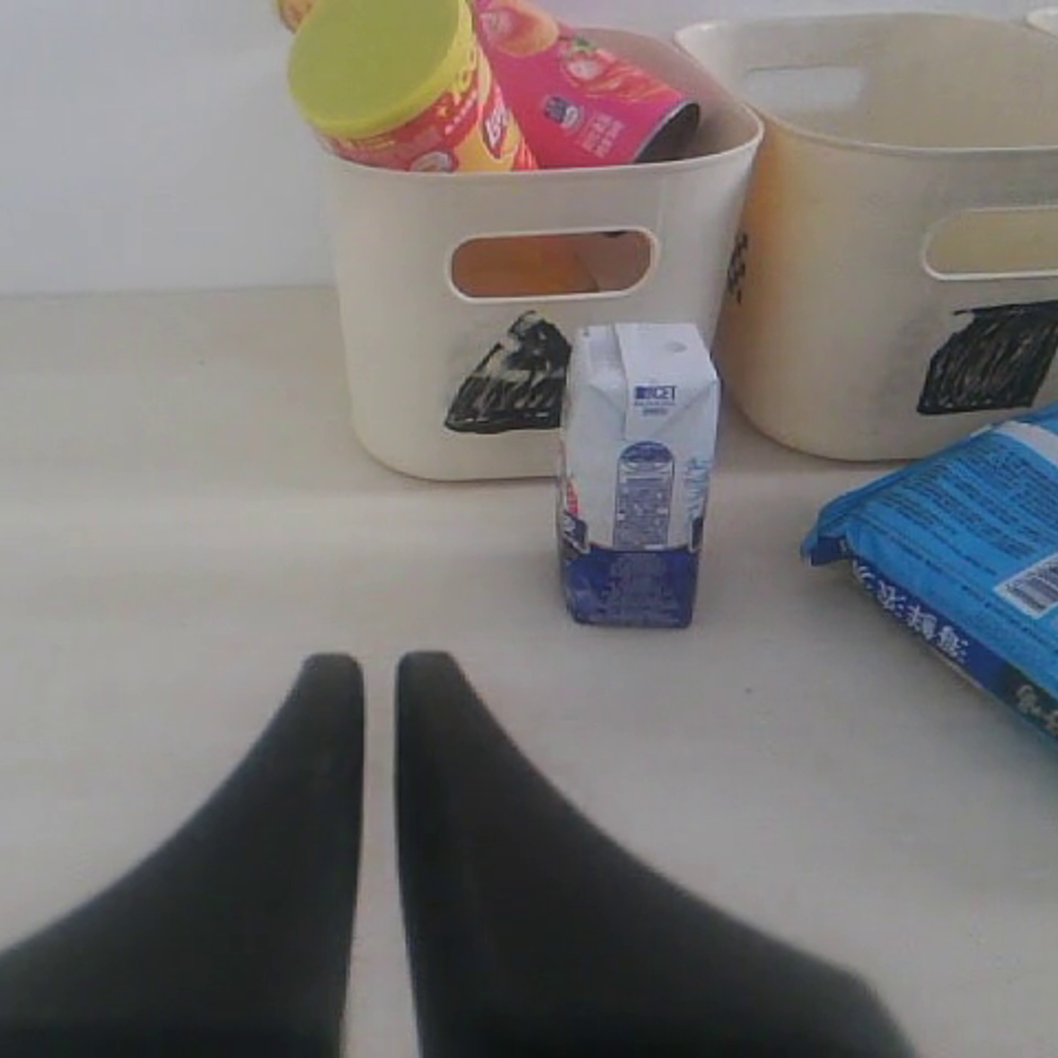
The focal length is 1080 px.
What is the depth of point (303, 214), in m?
0.663
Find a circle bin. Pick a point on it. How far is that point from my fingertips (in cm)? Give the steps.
Where the fingertips would meet: at (399, 769), depth ≈ 12.0 cm
Circle bin: at (459, 369), depth ≈ 44.6 cm
Ahead = object depth − fingertip depth = 44.6 − 12.0 = 32.6 cm
Right of the fingertips ≈ 2.9 cm
Down from the fingertips ≈ -7.7 cm
Total distance = √(ahead² + right² + down²) = √(32.6² + 2.9² + (-7.7)²) = 33.6 cm
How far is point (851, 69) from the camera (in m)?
0.608
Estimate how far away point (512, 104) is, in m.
0.490
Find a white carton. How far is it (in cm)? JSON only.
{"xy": [644, 386], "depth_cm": 34.5}
